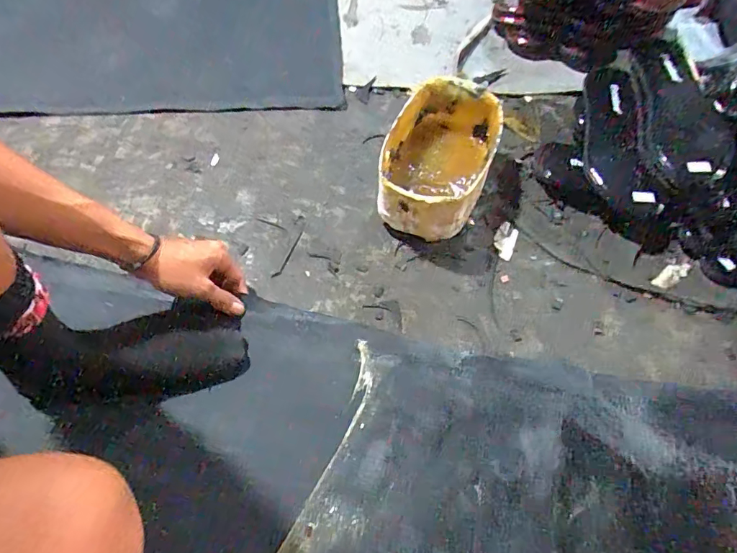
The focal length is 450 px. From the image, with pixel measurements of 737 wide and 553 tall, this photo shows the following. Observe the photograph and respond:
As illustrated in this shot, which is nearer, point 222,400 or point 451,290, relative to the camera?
point 222,400

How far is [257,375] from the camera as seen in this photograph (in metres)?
0.493

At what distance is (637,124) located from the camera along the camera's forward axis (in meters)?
0.619

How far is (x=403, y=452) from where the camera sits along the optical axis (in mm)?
467

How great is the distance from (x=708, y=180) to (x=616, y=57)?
0.261 meters

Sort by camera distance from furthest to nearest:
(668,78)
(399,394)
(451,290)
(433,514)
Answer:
(668,78), (451,290), (399,394), (433,514)

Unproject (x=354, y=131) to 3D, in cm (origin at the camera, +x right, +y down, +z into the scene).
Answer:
(-2.0, -20.7, 64.8)

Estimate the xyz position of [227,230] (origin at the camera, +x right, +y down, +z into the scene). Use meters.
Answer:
(-0.181, -0.058, 0.580)

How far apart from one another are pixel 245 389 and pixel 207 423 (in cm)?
4.9

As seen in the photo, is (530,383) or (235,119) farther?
(235,119)

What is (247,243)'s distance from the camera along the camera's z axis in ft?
1.866

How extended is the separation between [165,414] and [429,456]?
27.3 centimetres

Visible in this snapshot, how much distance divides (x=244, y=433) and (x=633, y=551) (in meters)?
0.390

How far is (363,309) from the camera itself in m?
0.526

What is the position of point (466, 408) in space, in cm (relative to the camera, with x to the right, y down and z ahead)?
(10.6, 14.2, 48.8)

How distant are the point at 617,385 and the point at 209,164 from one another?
1.887 ft

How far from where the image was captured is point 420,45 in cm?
73.2

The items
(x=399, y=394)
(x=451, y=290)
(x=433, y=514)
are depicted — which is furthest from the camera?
(x=451, y=290)

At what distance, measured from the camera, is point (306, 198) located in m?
0.611

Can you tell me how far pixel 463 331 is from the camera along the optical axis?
52.0 centimetres

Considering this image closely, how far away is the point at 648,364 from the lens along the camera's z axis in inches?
20.02

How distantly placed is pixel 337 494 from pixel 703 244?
0.528m

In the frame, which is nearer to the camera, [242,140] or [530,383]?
[530,383]
